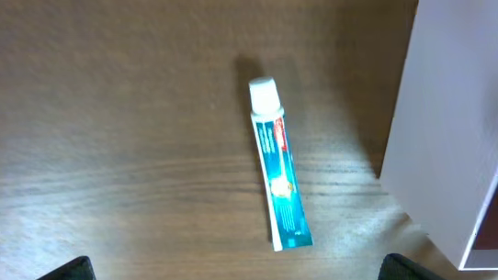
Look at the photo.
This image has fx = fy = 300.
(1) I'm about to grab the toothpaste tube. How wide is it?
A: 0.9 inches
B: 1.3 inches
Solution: A
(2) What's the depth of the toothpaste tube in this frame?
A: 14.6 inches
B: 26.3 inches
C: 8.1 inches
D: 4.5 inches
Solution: C
